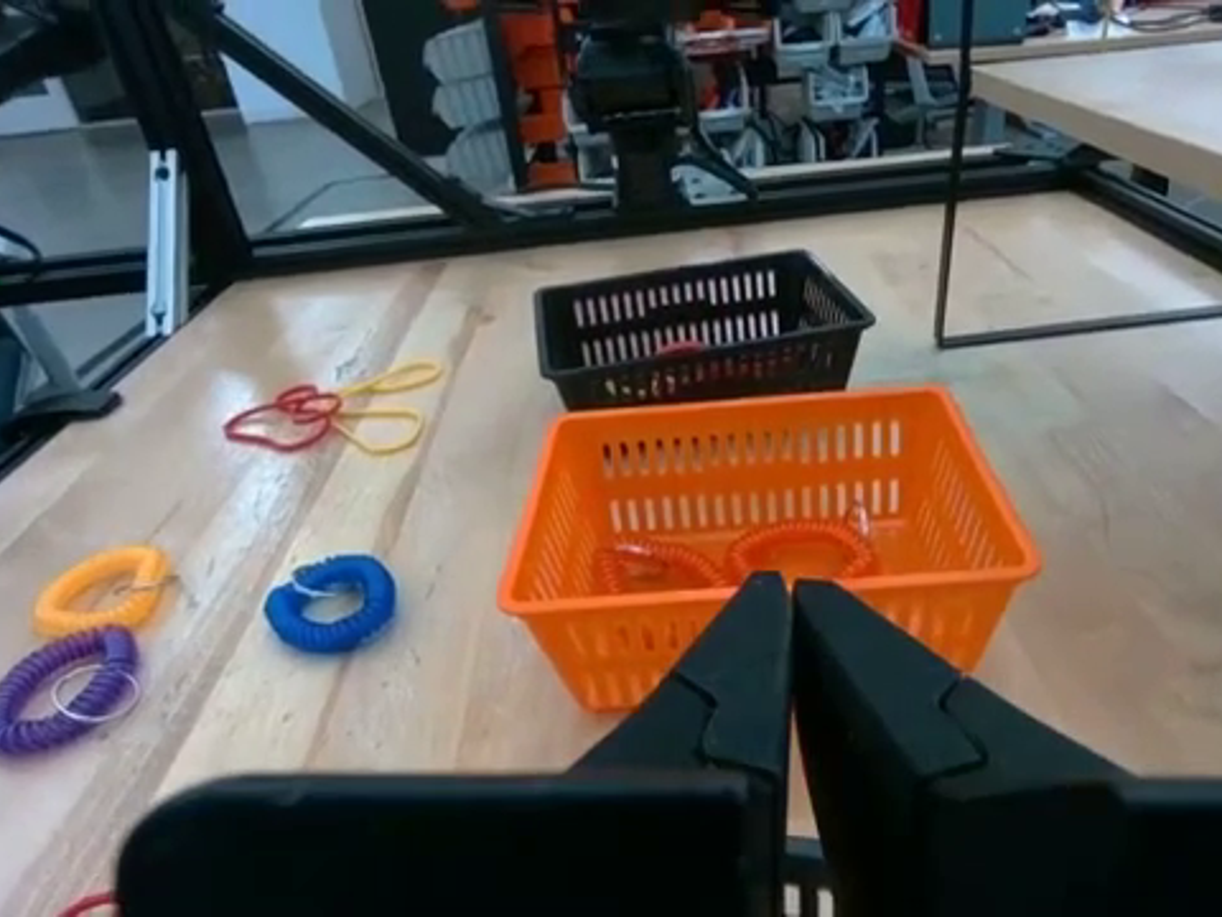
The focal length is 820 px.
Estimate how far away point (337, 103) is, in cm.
64.0
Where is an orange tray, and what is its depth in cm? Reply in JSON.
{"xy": [752, 520], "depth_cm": 33.6}
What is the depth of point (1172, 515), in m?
0.326
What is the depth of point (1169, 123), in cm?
25.7
